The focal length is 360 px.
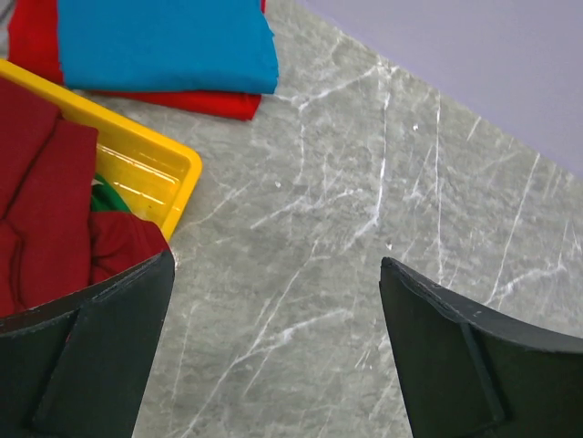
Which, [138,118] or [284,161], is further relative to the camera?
[284,161]

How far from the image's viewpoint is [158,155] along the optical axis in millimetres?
359

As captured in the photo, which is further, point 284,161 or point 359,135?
point 359,135

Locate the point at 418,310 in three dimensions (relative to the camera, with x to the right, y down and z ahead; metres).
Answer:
(0.038, 0.026, 0.105)

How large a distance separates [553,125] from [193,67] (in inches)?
23.19

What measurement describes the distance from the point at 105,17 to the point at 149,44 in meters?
0.048

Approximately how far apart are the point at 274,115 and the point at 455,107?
0.331 meters

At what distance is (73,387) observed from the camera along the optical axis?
3.22 inches

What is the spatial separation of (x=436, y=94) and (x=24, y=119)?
0.562 m

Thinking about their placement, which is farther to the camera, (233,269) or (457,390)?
(233,269)

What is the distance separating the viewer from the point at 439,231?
0.530 metres

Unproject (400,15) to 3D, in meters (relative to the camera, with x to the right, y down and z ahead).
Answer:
(0.154, -0.287, 0.495)

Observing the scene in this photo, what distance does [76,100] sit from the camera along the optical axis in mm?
317

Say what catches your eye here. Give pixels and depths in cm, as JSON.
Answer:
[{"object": "crumpled dark red shirt", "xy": [45, 210], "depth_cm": 27.5}, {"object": "tray", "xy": [146, 168], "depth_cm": 38.6}, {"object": "bench", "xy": [364, 165], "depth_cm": 50.3}, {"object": "blue shirt", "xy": [163, 40], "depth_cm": 36.6}]

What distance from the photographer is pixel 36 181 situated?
276 millimetres

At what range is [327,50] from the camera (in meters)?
0.518

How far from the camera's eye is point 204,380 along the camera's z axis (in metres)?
0.372

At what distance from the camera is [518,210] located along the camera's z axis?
60.6 centimetres
